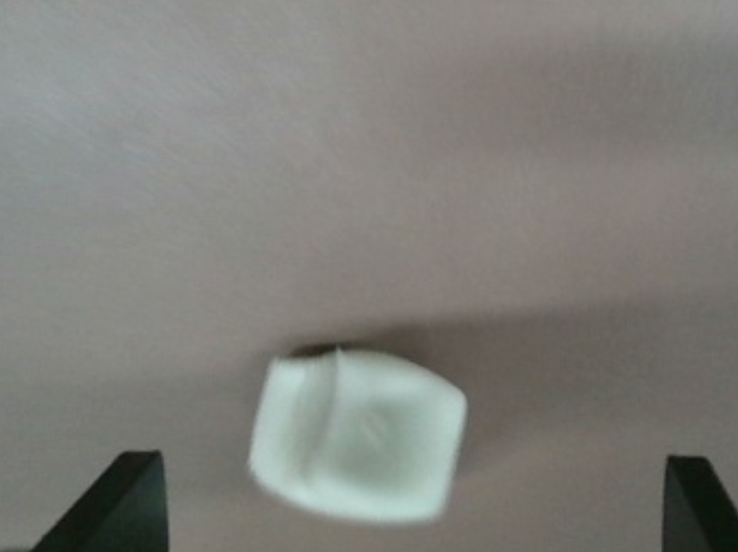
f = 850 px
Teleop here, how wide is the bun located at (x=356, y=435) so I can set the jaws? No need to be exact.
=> Approximately 6 cm.
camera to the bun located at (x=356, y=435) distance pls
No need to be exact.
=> 24 cm.
